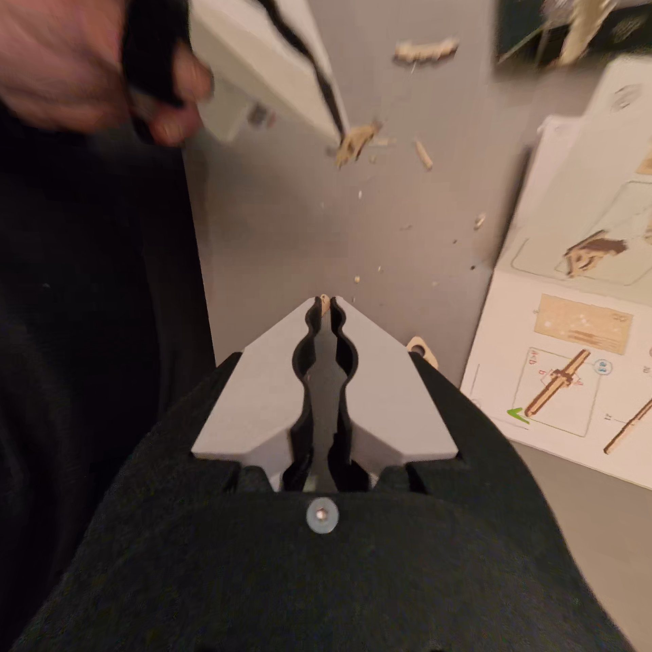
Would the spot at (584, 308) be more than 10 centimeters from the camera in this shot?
yes
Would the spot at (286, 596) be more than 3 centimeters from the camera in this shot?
yes
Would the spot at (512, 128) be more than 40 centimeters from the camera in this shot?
no
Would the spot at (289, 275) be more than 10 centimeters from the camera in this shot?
yes
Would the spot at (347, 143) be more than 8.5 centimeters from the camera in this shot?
yes
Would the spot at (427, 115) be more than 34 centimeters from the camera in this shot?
no
